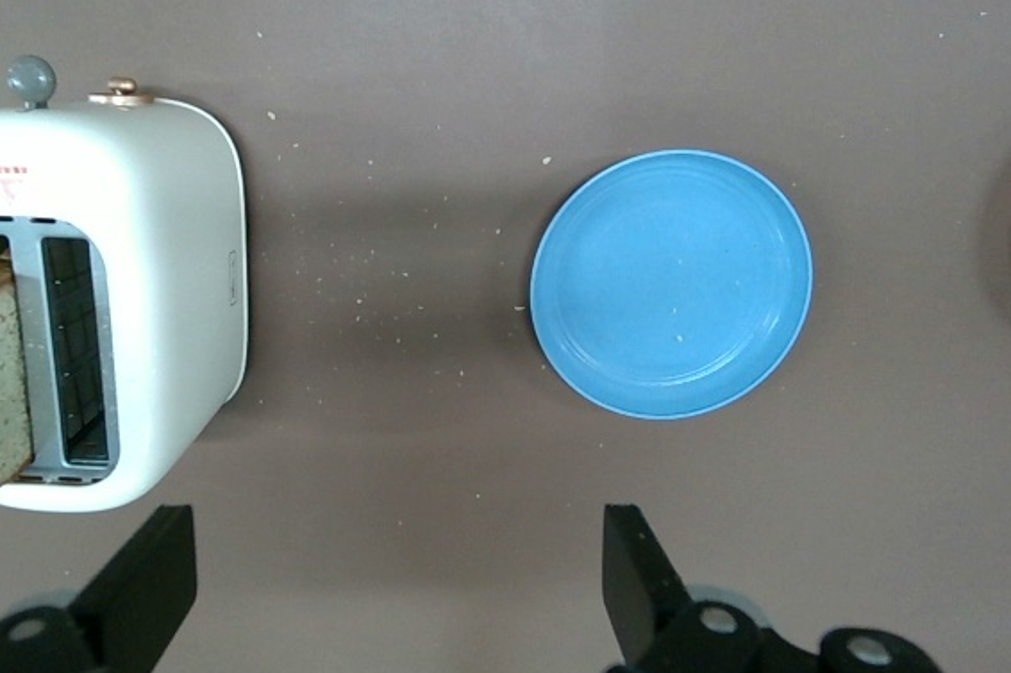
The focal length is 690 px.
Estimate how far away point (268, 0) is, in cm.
46.9
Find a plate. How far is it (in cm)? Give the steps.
Location: (672, 277)
Edges: (531, 284), (811, 284)
Size in pixels = 811 − 531 = 280 px
Real size ≈ 19.9 cm
Depth = focal length × real size / size in pixels = 690 × 19.9 / 280 = 49.0 cm
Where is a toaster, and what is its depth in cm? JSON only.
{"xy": [111, 191], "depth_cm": 34.2}
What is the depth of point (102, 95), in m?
0.44
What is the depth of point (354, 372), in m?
0.53
